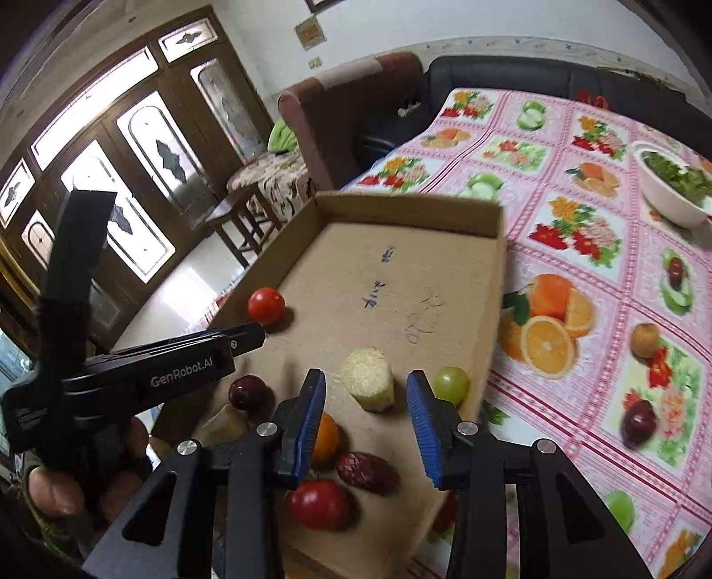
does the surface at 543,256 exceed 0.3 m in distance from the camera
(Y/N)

N

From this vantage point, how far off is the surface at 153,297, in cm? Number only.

235

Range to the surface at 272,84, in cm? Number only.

218

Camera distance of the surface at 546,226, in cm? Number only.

22

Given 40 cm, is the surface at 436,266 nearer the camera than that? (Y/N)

Y

